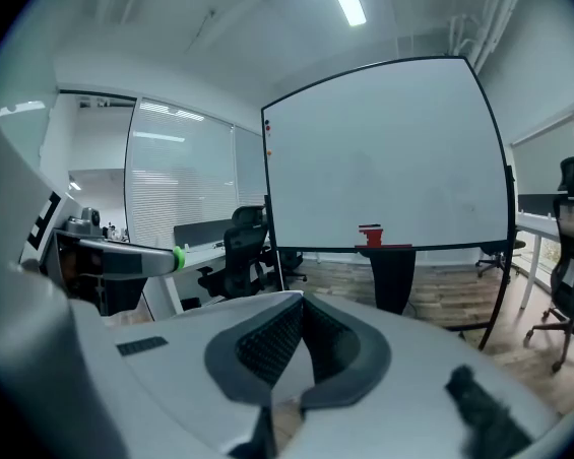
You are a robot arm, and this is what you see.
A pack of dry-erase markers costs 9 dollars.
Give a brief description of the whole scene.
This is a wide-angle view of a bright office, with a dark gripper reaching over a white table in the foreground. A large whiteboard on a dark frame stands behind the table, with black office chairs and desks around it. Glass panels with blinds are on the left, and pipes run near the ceiling.

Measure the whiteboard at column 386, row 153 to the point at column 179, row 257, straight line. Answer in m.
Estimated: 0.735 meters.

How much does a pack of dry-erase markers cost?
9 dollars

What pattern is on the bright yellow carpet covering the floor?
The floor isn't covered in yellow carpet; it has a brownish wood-look surface.

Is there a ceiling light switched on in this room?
Yes, a bright rectangular light is glowing on the ceiling.

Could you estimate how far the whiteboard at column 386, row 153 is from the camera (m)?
Looks like 0.520 meters.

